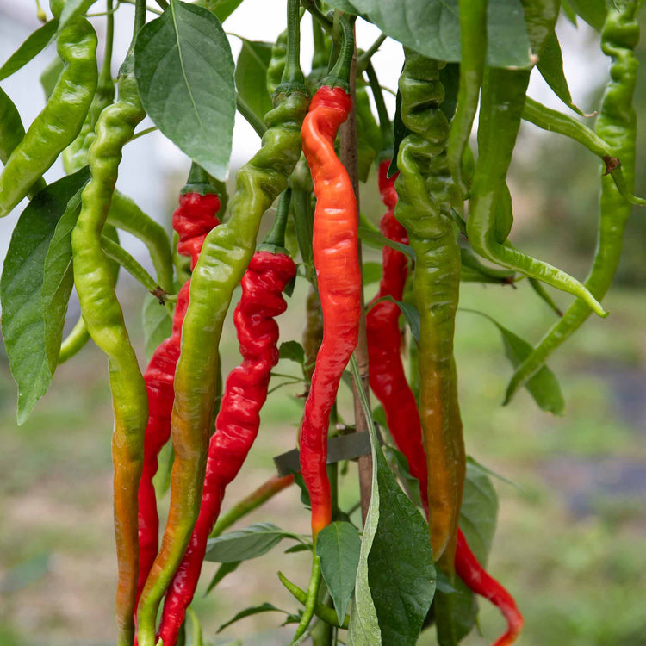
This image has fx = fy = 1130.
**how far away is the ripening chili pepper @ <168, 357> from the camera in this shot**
51.1 centimeters

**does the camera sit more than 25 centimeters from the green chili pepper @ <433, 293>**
yes

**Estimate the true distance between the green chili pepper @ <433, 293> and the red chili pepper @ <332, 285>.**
5.4 centimeters

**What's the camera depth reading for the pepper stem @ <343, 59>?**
46.7 centimeters

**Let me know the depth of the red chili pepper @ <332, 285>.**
44.8 centimeters

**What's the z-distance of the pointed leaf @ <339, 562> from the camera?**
47.9 centimeters

